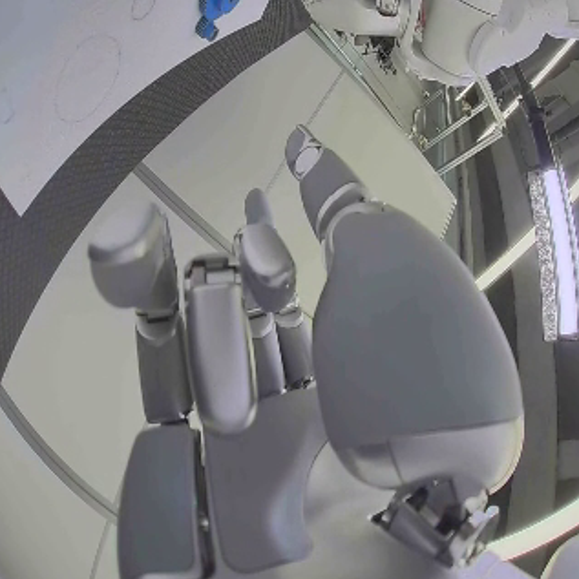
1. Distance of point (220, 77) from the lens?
410 millimetres
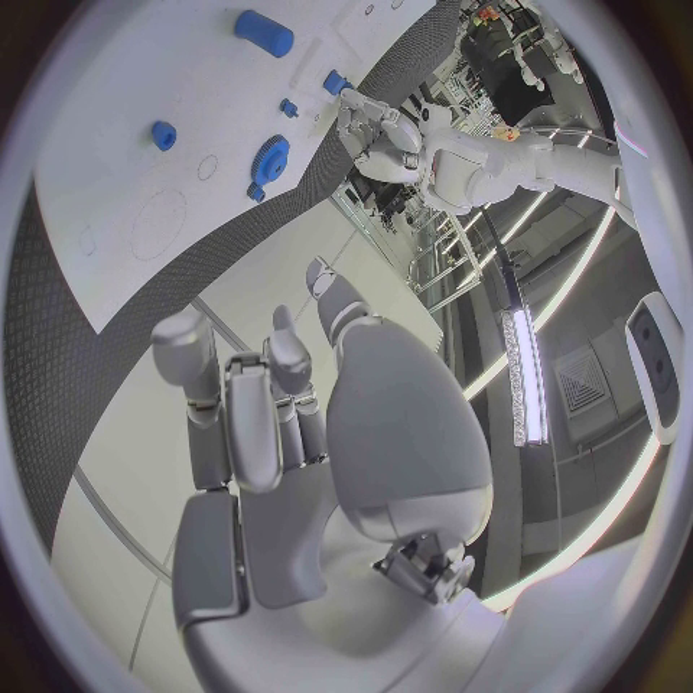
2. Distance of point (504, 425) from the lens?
1757 millimetres
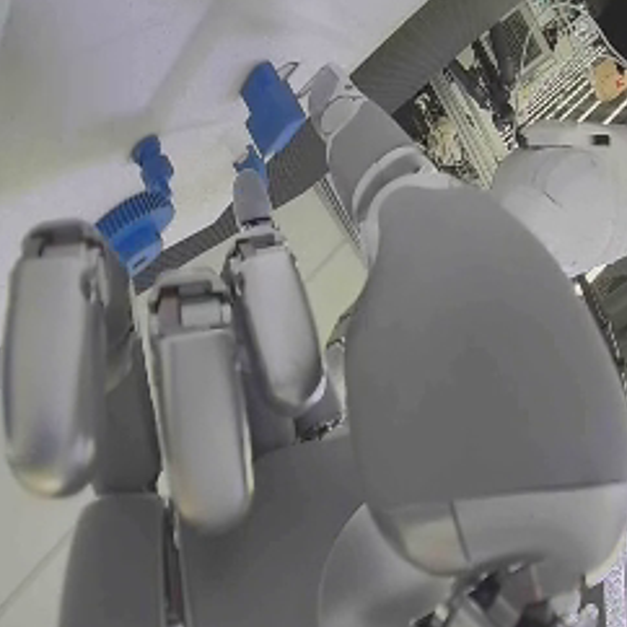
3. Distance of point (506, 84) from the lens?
596 millimetres
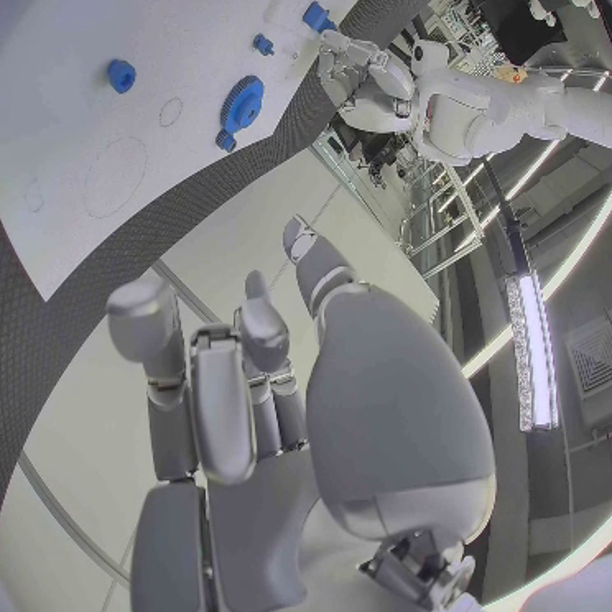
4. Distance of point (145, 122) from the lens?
136 millimetres
